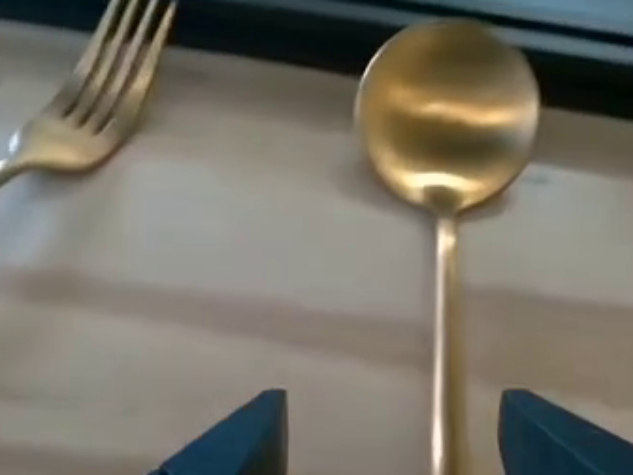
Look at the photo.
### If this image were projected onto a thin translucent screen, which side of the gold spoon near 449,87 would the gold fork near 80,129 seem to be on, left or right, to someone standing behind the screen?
Right

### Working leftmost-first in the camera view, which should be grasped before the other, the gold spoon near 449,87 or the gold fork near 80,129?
The gold fork

